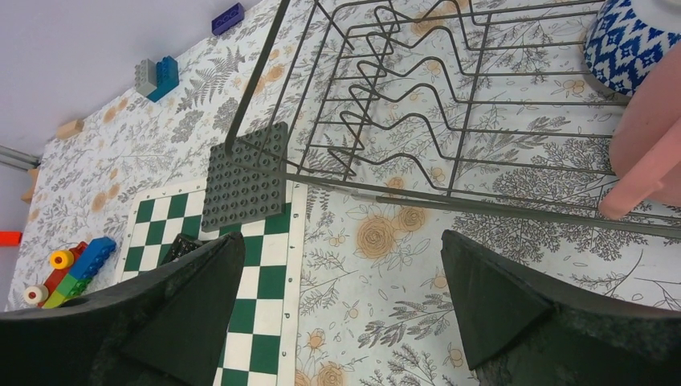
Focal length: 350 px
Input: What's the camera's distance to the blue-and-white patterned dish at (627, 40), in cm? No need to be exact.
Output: 25 centimetres.
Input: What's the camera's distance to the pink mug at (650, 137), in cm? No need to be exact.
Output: 20 centimetres.
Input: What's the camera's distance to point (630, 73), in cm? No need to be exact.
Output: 26 centimetres.
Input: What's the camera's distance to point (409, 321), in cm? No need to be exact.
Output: 31 centimetres.
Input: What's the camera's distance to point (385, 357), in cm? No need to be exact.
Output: 31 centimetres.
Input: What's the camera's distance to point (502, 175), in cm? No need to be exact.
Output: 32 centimetres.
